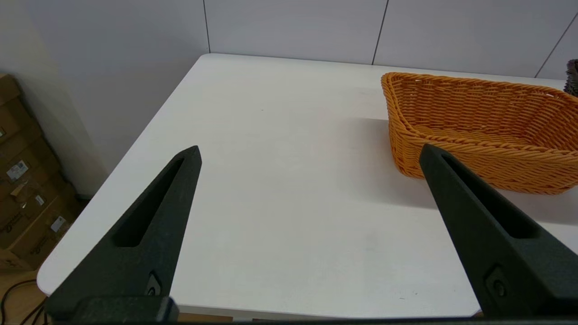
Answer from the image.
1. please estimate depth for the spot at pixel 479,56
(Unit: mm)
685 mm.
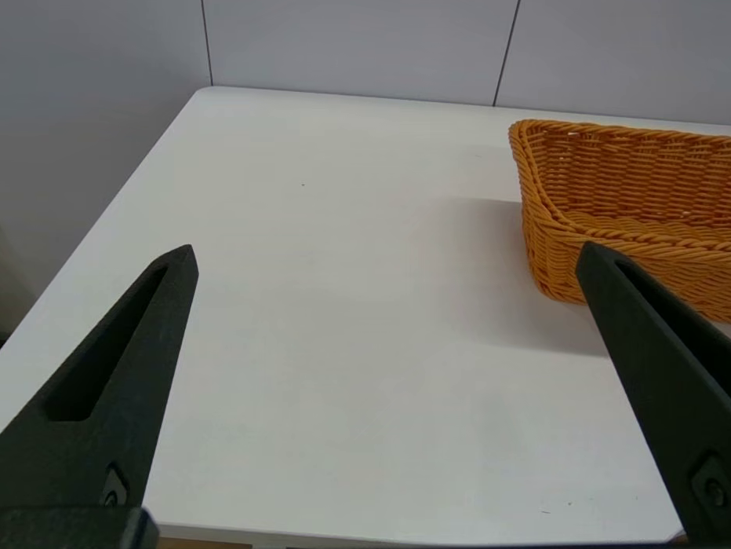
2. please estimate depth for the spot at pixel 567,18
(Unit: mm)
635 mm.
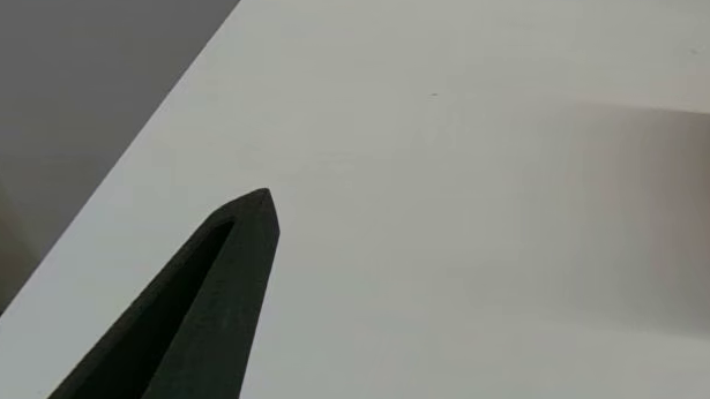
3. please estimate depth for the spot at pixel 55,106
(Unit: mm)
942 mm.
